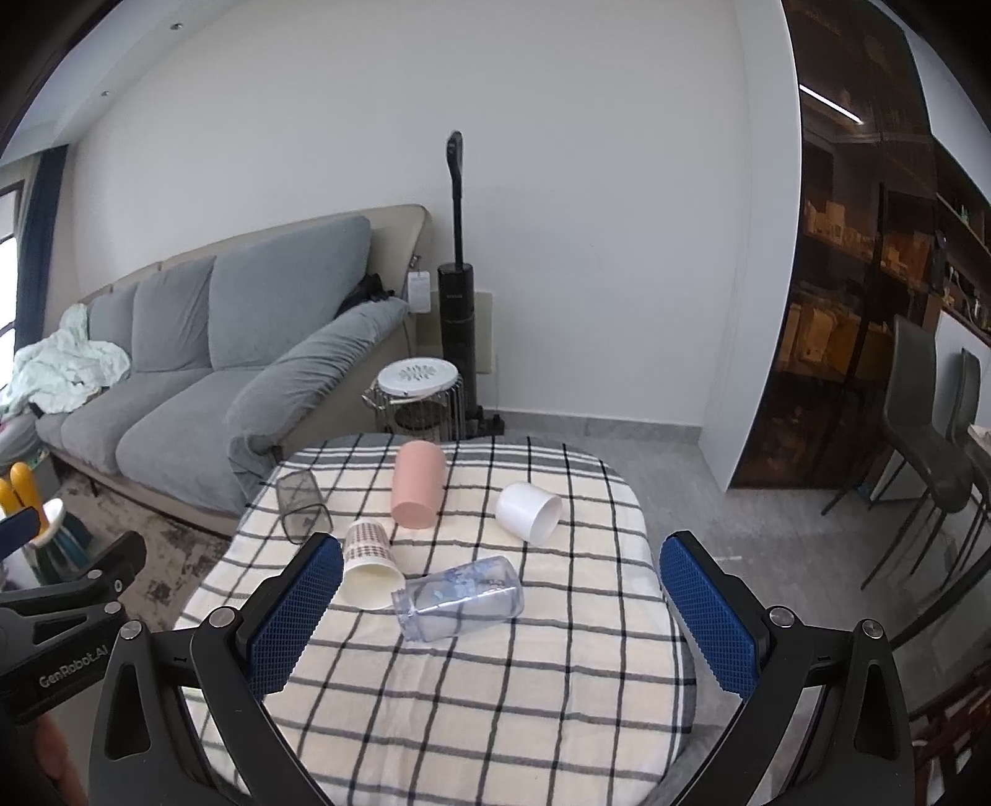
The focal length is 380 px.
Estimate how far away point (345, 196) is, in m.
1.211
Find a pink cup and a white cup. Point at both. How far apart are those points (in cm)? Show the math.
Pink cup: at (419, 485), depth ≈ 48.7 cm
White cup: at (528, 512), depth ≈ 44.9 cm
Difference across the image ≈ 14.2 cm
Depth difference = 48.7 - 44.9 = 3.8 cm
Straight-line distance = sqrt(difference across the image^2 + depth difference^2) = sqrt(14.2^2 + 3.8^2) = 14.7 cm
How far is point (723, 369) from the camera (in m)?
1.337
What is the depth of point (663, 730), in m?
0.253
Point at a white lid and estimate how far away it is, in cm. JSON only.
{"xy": [419, 392], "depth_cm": 77.7}
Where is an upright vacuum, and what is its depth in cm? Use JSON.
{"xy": [457, 298], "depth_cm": 112.9}
